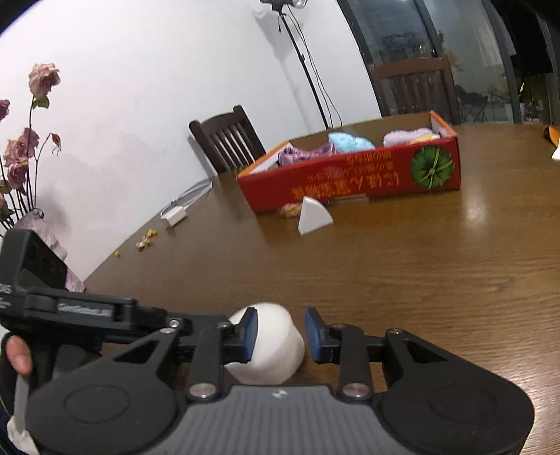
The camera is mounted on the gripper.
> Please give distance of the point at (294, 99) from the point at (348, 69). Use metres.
0.49 m
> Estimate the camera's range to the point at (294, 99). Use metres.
1.74 m
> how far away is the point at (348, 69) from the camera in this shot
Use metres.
1.49 m
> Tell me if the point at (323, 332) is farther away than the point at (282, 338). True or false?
false
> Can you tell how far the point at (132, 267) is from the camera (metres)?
0.48 m
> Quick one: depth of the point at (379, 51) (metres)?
1.57 m
